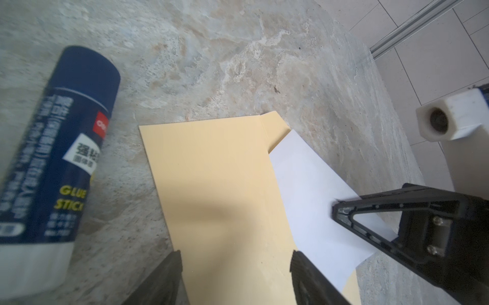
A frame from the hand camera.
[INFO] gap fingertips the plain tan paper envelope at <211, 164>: 6 cm
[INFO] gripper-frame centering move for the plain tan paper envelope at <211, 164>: 2 cm to the left, then 3 cm up
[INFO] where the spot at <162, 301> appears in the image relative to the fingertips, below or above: below
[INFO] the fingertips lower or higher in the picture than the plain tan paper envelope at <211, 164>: lower
